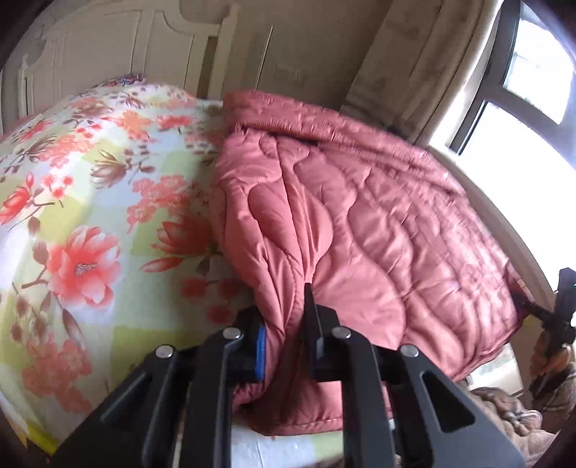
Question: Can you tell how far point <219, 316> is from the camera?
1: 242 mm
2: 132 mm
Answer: 2

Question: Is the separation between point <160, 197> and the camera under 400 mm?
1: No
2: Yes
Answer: 2

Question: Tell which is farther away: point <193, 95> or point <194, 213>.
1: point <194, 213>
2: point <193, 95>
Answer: 2

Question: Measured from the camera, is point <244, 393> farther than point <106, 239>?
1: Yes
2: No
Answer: 2

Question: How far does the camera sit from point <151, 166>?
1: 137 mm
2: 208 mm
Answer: 2

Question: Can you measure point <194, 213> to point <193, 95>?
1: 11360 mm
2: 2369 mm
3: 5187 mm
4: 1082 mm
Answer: 4

